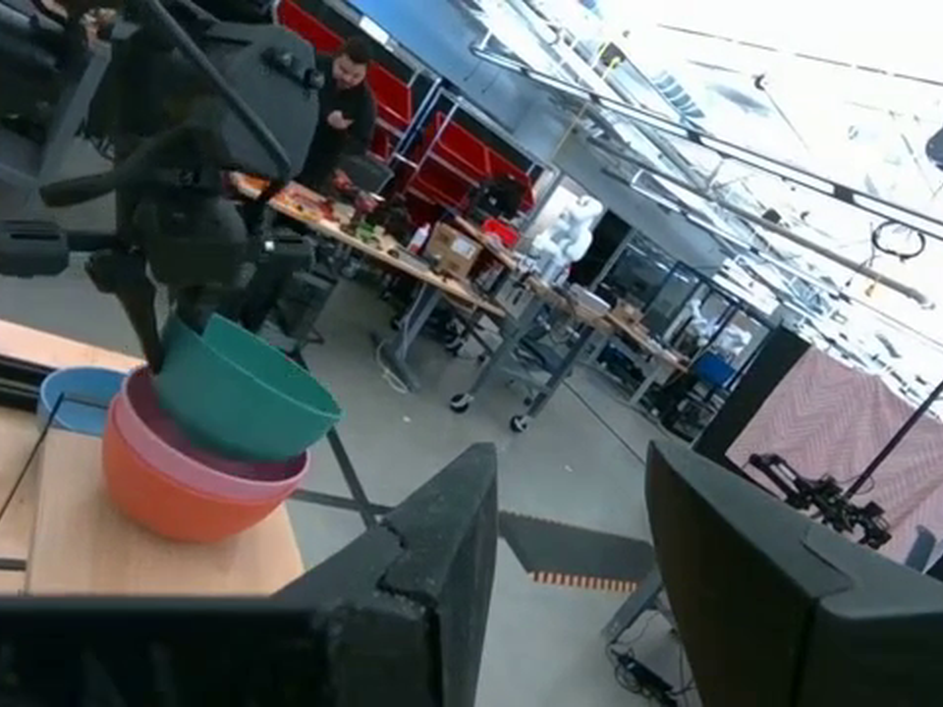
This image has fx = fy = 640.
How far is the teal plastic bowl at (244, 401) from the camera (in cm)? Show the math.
Physical span: about 11.9 cm
Edge pixels: (165, 353), (315, 442)
Apparent span = sqrt((315 - 165)^2 + (442 - 353)^2) = 174 px
Depth = focal length * physical span / apparent span = 640 * 11.9 / 174 = 43.8 cm
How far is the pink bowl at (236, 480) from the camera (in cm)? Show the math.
Physical span: about 13.5 cm
Edge pixels: (114, 400), (290, 492)
Apparent span = sqrt((290 - 114)^2 + (492 - 400)^2) = 199 px
Depth = focal length * physical span / apparent span = 640 * 13.5 / 199 = 43.4 cm
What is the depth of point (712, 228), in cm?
523.5
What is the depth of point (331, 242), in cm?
316.8
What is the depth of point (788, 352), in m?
4.707
